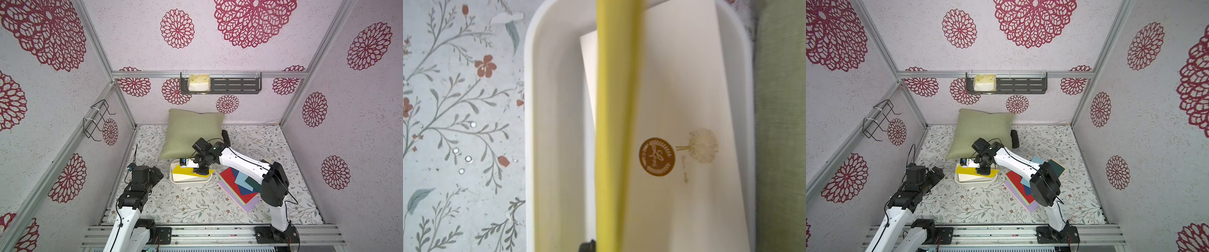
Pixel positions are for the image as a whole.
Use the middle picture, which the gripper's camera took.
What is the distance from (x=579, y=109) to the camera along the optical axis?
0.701ft

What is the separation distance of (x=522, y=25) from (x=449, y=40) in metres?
0.066

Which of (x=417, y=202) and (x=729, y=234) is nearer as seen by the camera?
(x=729, y=234)

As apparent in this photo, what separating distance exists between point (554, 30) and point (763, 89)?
0.534ft

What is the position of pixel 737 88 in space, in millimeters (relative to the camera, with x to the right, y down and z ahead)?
(99, -26, 174)

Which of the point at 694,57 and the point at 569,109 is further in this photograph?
the point at 569,109

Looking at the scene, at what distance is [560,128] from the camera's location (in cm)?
20.7

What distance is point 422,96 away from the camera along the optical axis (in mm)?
198

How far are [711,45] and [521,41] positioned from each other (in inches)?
6.41

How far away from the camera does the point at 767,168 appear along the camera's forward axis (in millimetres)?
168

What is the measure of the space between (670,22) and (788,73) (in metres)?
0.088

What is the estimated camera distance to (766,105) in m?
0.173

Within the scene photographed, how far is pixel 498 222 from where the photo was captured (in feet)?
0.678

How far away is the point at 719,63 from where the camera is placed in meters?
0.168

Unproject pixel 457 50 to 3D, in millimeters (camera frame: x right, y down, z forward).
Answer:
(-134, -64, 203)

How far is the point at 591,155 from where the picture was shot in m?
0.216

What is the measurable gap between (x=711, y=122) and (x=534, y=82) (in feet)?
0.429

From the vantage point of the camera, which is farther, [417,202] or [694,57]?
[417,202]

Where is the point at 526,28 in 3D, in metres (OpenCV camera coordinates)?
(-0.074, -0.086, 0.213)

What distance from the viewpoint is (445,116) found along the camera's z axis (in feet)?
0.659

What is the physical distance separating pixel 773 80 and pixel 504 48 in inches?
8.78
